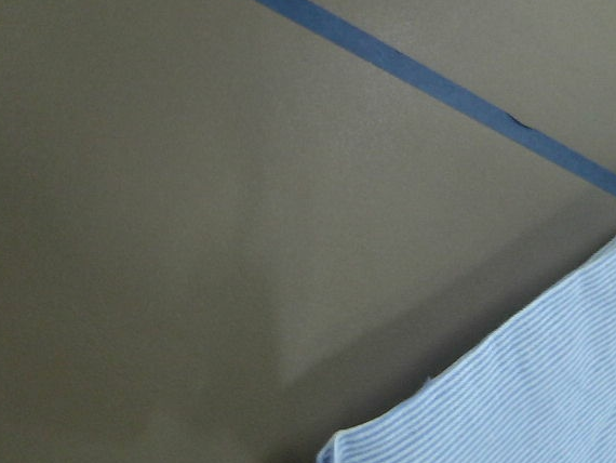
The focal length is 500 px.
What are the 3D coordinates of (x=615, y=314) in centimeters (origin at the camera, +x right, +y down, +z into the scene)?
(13.5, 3.6, 22.2)

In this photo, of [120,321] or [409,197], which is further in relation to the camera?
[409,197]

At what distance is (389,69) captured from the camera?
7.32 inches

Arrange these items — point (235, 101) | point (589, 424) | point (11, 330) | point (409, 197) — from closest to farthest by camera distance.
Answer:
point (11, 330), point (235, 101), point (409, 197), point (589, 424)

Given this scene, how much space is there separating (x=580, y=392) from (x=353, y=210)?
0.421 ft

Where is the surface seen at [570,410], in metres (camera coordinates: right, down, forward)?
(0.108, 0.074, 0.208)

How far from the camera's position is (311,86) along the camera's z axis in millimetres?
173

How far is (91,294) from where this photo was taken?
0.140m

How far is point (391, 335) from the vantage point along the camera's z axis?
0.178 m

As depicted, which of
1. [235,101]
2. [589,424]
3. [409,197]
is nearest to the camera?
[235,101]

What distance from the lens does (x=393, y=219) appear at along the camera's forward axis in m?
0.182

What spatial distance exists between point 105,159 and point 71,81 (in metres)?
0.024

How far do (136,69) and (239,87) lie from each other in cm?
3.2

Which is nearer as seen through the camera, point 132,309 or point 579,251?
point 132,309

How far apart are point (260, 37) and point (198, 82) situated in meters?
0.028

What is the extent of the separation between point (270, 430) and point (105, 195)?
0.287ft

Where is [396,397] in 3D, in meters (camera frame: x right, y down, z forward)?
(0.031, 0.059, 0.179)

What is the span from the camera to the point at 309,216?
0.169 metres

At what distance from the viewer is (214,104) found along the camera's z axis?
0.159m

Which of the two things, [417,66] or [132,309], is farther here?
[417,66]

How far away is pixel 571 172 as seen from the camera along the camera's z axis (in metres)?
0.221

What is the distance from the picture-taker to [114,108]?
14.6cm
